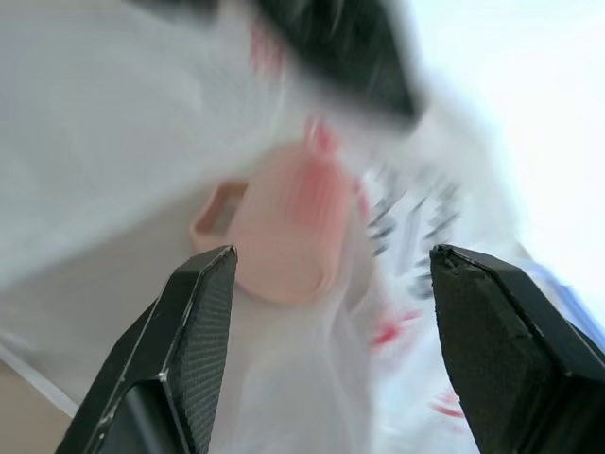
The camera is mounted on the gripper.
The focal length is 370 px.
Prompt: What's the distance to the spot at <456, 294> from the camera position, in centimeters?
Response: 8.4 centimeters.

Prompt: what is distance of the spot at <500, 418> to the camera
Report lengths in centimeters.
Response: 6.7 centimeters.

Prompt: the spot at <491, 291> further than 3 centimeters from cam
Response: Yes.

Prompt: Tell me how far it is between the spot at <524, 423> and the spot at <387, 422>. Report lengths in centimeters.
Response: 17.1 centimeters.

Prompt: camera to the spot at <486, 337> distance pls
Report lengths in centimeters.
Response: 7.2 centimeters.

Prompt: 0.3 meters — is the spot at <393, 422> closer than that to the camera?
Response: Yes.

